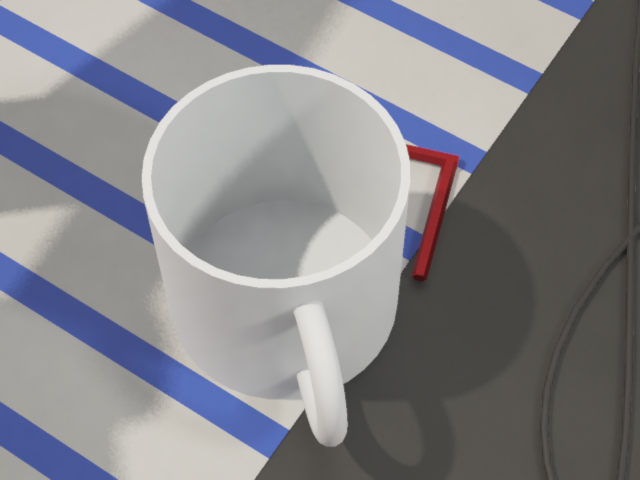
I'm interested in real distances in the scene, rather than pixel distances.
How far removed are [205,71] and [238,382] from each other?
0.154m

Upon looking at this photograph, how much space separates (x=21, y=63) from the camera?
54.5cm

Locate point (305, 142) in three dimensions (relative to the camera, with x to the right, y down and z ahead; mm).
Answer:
(-5, -37, 467)

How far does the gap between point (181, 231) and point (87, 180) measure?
6.3 centimetres

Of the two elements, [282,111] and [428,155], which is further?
[428,155]

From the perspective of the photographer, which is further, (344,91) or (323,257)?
(323,257)

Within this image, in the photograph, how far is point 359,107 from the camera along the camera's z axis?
432mm

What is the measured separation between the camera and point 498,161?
51.9cm

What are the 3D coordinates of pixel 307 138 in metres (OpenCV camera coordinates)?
(-0.005, -0.038, 0.465)

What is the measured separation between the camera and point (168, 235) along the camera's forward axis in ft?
1.308

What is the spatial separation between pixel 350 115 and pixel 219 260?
0.088 metres

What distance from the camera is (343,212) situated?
49.8cm

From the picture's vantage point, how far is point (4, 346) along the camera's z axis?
0.475 m

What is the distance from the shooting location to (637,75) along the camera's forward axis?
537 millimetres

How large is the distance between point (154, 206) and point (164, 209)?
0.038m

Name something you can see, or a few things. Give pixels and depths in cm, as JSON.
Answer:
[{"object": "hex key", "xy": [435, 207], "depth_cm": 50.0}]

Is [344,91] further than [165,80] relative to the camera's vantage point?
No

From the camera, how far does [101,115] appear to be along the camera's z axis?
1.741ft
